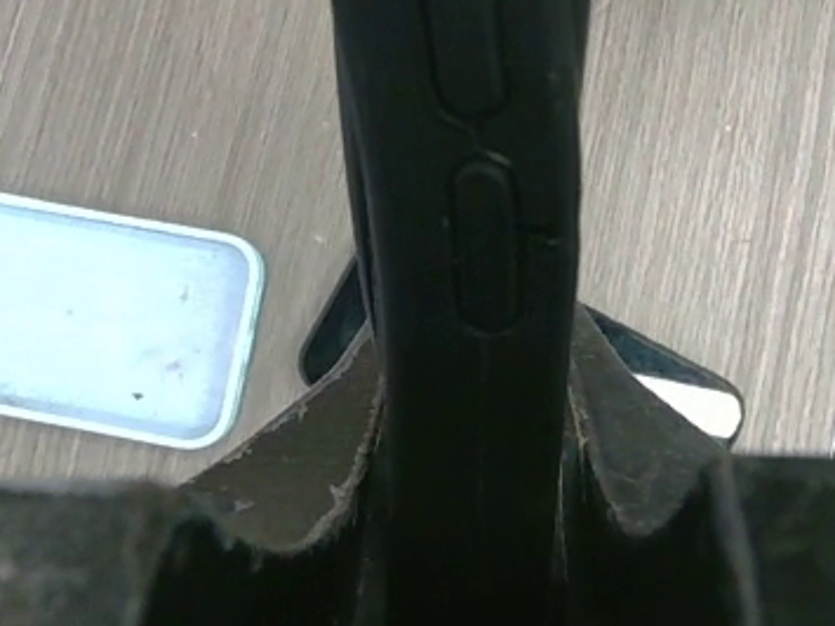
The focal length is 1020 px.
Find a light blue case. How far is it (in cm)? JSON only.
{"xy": [67, 321], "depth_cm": 36.6}
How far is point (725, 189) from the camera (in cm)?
37.1
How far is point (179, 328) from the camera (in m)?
0.364
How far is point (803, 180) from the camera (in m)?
0.371
